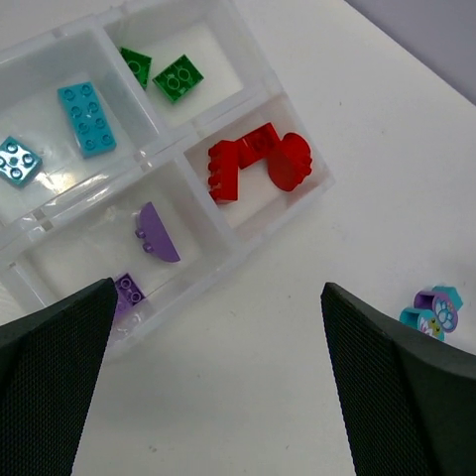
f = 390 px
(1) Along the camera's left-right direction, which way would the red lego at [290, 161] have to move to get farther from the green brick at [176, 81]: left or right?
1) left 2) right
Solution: 2)
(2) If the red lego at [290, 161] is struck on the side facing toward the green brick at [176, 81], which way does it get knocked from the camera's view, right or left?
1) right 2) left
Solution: 1)
